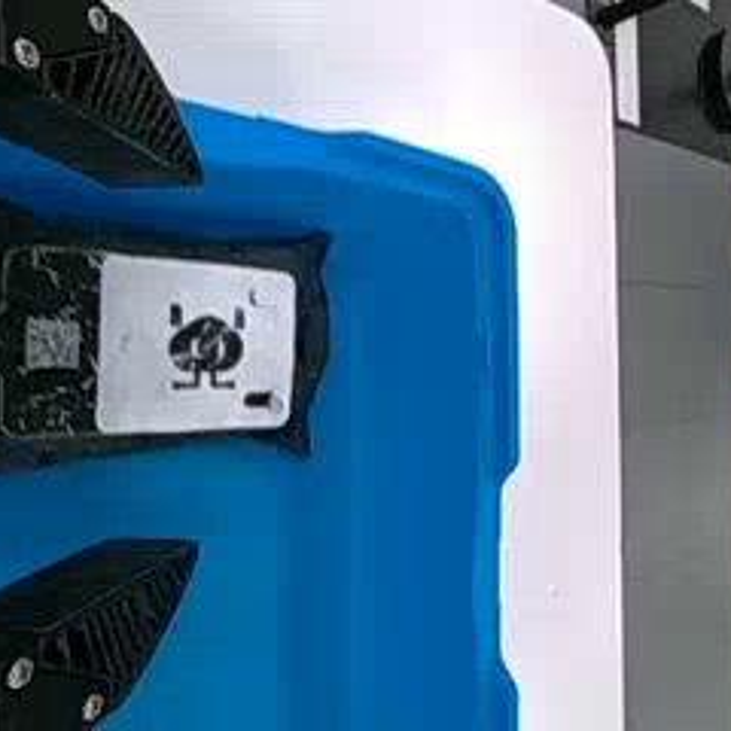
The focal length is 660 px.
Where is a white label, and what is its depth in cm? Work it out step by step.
Location: (196, 315)
Opposite edges: (101, 344), (293, 353)
Apparent size = sqrt((293 - 101)^2 + (353 - 344)^2) = 192 px
Actual size ≈ 6.3 cm
Distance from the camera = focal length * actual size / apparent size = 660 * 6.3 / 192 = 21.7 cm
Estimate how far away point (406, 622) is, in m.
0.285
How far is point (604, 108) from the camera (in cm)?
42.7
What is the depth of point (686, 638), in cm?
200.7
